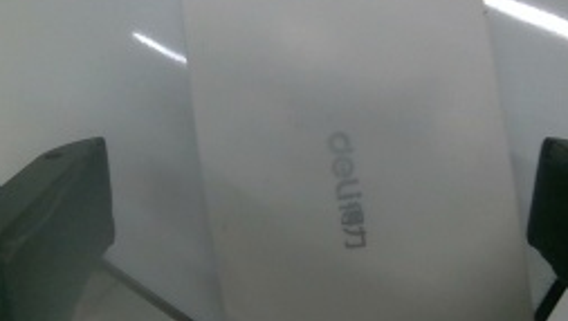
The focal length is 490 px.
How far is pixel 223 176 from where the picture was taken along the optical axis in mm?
129

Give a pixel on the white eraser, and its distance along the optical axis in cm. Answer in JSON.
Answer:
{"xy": [353, 151], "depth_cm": 12.0}

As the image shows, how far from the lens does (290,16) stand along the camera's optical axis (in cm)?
12.2

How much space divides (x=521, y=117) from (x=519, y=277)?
37 mm

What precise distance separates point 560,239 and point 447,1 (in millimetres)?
60

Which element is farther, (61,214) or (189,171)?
(189,171)

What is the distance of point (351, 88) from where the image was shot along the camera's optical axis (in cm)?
11.9

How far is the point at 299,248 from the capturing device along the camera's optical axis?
12.4 cm

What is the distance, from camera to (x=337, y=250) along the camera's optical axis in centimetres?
12.2

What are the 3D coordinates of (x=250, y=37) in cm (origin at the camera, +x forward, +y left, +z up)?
(12.4, 0.9, 3.2)

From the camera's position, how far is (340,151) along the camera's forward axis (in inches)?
4.74

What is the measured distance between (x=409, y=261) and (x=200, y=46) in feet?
0.248

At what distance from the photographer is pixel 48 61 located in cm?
14.5

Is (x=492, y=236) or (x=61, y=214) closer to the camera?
(x=61, y=214)

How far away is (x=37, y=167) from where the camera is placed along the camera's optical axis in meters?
0.083

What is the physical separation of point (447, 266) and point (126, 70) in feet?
0.332

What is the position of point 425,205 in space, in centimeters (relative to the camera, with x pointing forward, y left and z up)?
(11.7, -3.3, -1.0)
